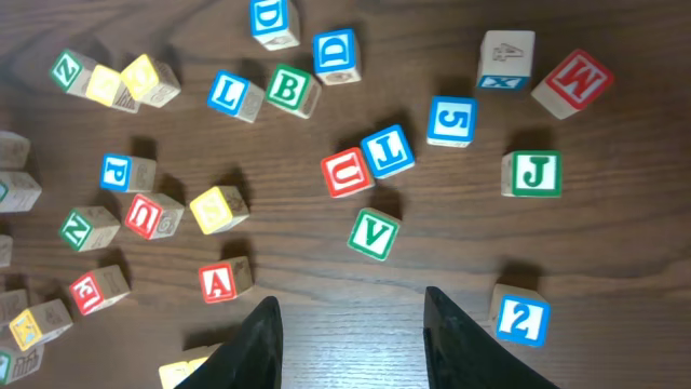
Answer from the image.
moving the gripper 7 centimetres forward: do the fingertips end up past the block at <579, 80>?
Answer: No.
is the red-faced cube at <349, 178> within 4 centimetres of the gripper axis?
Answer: Yes.
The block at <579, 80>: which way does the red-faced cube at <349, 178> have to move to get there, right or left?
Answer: right
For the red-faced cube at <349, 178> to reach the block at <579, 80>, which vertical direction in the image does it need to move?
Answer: up
